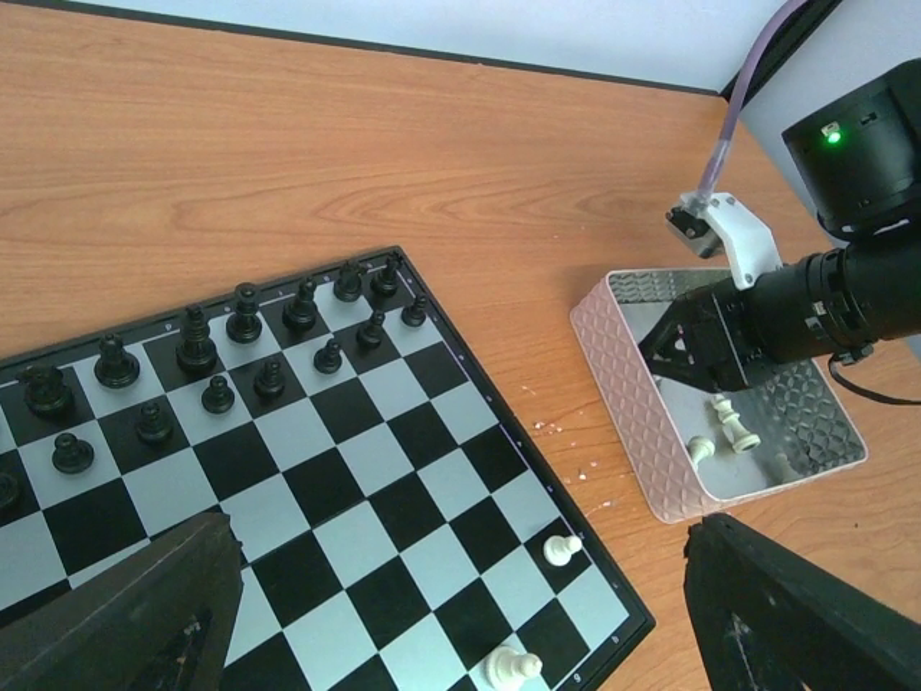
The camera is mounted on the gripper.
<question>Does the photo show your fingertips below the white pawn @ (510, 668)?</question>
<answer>no</answer>
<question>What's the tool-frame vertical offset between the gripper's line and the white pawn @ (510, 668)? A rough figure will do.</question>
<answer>down by 0.17m</answer>
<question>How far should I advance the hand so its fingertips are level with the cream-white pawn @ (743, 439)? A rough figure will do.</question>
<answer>0.27m</answer>
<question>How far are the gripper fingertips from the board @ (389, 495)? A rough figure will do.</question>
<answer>0.21m</answer>
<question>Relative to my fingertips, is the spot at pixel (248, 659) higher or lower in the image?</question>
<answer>lower</answer>
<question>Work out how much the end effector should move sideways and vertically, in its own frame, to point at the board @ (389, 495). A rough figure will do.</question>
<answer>left by 0.04m; down by 0.12m</answer>
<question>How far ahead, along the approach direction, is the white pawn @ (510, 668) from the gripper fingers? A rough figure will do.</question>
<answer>0.10m</answer>
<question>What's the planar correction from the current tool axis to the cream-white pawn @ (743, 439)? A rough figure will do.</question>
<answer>right by 0.20m; down by 0.16m</answer>
